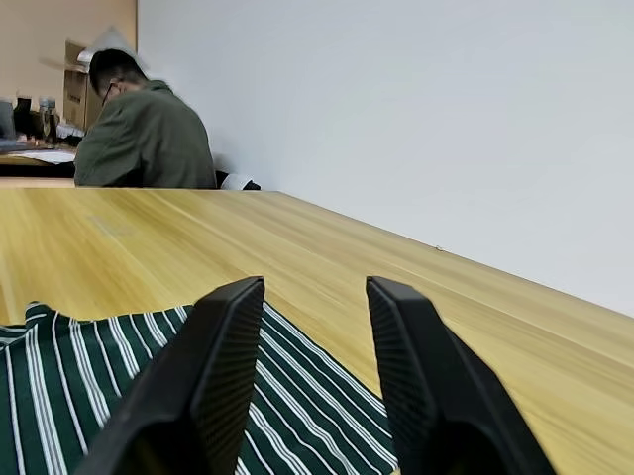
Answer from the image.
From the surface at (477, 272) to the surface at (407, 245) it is 173 millimetres.
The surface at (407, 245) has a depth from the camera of 769 millimetres.
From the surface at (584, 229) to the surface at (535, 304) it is 189 millimetres.
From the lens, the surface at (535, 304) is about 552 millimetres away.
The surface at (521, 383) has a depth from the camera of 350 millimetres.
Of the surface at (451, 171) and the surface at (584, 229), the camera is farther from the surface at (451, 171).
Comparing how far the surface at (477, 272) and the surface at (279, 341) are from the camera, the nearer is the surface at (279, 341).
